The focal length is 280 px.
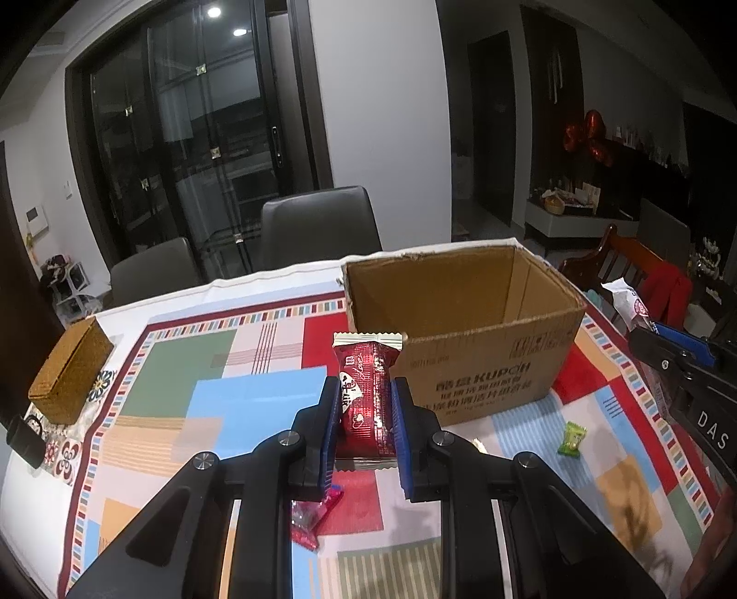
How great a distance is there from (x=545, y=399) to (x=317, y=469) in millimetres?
352

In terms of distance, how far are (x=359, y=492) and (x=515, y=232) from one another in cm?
283.5

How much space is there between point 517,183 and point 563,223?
0.68 meters

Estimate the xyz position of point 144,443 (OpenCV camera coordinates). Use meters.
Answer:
(-0.336, 0.199, 0.300)

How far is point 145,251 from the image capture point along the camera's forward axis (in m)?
0.70

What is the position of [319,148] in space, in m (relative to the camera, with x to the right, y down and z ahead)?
(-0.213, -0.771, 1.154)

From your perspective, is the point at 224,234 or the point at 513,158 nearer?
the point at 224,234

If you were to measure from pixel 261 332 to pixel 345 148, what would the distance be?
1.05 metres

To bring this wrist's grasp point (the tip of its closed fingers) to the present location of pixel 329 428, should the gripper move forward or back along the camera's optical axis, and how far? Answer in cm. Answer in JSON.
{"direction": "back", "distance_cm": 4.9}

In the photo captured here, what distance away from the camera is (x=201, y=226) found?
140.4cm

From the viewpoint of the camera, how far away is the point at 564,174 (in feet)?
6.30

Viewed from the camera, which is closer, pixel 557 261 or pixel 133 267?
pixel 133 267

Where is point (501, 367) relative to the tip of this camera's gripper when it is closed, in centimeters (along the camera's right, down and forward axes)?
(13.0, 1.7, 11.4)

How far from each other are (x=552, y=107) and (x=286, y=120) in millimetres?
2194

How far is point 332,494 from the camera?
0.798 ft

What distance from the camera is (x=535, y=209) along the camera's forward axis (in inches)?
79.16

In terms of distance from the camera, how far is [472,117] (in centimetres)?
265.3

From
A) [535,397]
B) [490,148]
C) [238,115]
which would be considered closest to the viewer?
[535,397]

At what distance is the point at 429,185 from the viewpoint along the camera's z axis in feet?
4.30

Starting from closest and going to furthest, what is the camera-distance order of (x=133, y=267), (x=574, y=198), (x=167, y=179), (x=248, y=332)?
(x=248, y=332) < (x=133, y=267) < (x=167, y=179) < (x=574, y=198)

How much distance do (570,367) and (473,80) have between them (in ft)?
11.76

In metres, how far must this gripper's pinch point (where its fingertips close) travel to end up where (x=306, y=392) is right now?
0.27

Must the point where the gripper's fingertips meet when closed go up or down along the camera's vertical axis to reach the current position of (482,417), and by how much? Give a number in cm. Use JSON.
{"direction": "down", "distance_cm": 9.0}

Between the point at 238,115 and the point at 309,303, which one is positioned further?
the point at 238,115

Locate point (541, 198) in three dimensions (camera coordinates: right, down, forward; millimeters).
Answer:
(1488, -970, 1920)

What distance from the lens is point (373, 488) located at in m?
0.26

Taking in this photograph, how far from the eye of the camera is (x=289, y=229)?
88.8 cm
